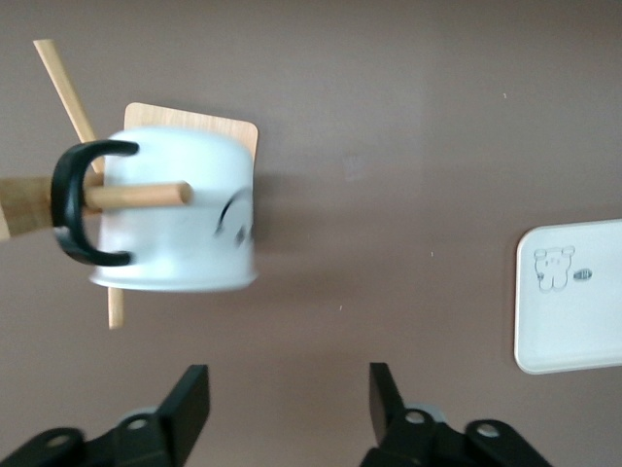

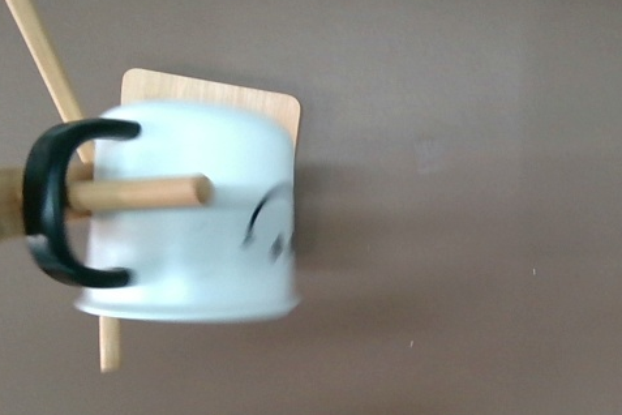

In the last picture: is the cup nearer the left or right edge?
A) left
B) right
A) left
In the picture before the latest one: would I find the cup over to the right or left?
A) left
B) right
A) left
